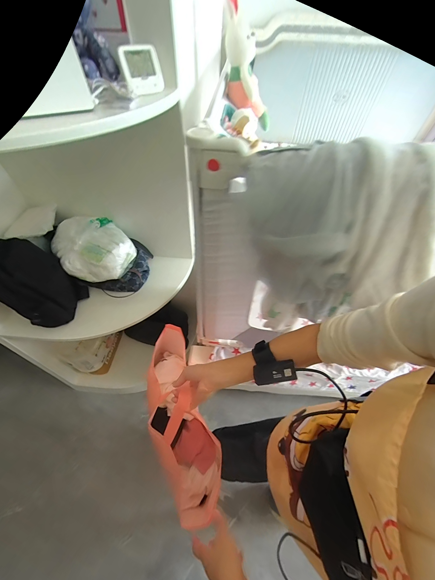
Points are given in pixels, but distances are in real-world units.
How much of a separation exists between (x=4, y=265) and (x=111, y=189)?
1.289ft

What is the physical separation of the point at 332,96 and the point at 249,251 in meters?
1.619

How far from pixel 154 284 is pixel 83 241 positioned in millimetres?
278

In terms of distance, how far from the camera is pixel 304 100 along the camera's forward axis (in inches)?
63.38

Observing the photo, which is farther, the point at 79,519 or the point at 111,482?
the point at 111,482

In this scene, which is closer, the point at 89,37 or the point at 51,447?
the point at 89,37

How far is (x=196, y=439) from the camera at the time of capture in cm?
72.0

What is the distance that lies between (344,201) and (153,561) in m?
1.390

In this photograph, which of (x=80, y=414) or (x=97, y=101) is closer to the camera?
(x=97, y=101)

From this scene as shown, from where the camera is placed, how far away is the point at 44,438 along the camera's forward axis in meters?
1.105

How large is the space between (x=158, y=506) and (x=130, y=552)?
161 mm

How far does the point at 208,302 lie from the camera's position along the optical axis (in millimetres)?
687

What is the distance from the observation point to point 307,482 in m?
0.391

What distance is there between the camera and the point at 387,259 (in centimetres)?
38.1

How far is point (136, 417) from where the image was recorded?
1228 millimetres

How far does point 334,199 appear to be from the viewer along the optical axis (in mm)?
357

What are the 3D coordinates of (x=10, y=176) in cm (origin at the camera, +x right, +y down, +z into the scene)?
(-65.6, -35.9, 72.6)

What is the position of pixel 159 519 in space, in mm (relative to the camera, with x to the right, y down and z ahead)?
(-254, 996, 997)

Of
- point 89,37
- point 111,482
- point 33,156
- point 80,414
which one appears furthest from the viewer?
point 80,414

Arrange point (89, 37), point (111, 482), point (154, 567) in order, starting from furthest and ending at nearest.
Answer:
1. point (111, 482)
2. point (154, 567)
3. point (89, 37)

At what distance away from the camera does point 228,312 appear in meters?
0.723

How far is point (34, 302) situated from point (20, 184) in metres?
0.412

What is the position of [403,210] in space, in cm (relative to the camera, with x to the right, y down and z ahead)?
(29.2, -12.5, 36.0)
